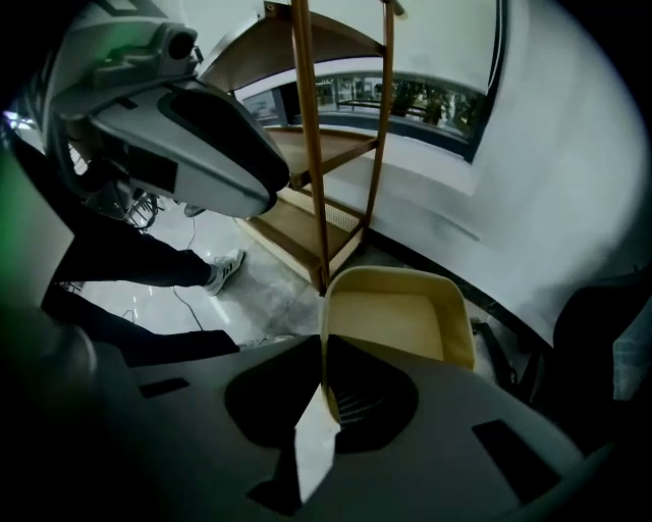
Please identify which of the container at <398, 316> and pixel <327, 174> is nearest the camera.
Answer:
the container at <398, 316>
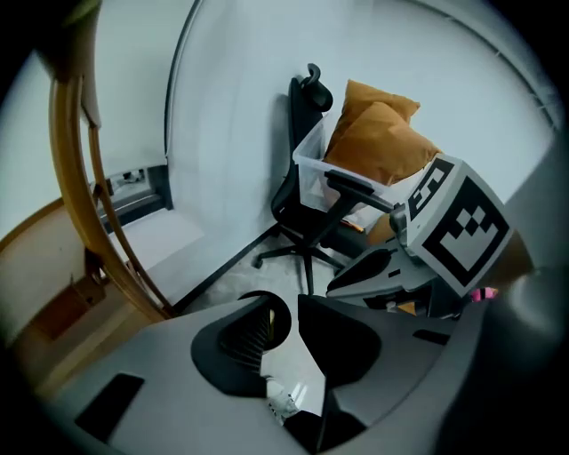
Please identify which of the bin at <277, 313> and pixel <197, 137> is nearest the camera.
Answer:
pixel <197, 137>
